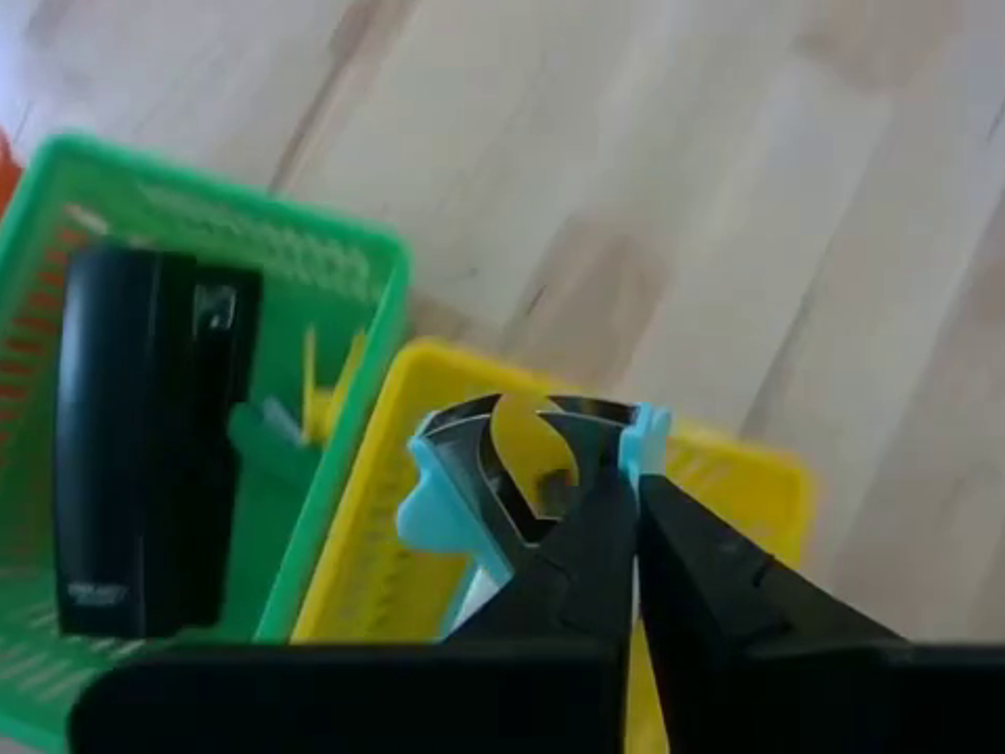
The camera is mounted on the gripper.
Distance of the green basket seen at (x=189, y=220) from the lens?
about 22.0 centimetres
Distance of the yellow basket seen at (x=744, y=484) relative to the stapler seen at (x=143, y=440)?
about 18.9 centimetres
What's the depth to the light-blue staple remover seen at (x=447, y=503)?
about 13.6 centimetres
